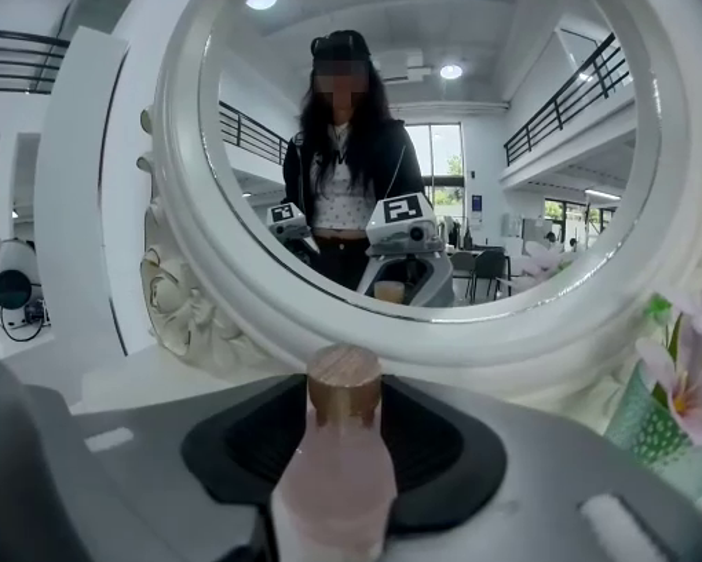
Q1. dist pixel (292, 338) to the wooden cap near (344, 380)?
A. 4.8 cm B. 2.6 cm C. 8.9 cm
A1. A.

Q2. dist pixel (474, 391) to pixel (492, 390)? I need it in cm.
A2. 1.0 cm

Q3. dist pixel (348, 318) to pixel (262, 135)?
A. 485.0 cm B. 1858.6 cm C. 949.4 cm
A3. A.

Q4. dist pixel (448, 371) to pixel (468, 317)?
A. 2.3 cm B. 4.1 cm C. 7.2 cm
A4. B.

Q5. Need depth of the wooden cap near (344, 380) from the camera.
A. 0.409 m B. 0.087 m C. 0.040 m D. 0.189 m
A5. B.

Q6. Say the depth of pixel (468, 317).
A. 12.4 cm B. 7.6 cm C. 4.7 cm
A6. A.

